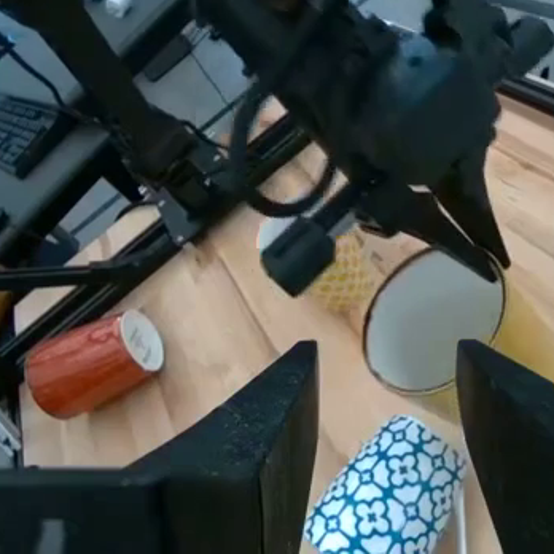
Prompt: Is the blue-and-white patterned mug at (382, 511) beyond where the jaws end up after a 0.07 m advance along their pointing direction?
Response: Yes

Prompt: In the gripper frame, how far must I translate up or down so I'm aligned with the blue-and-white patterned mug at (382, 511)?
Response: Just 0.198 m down.

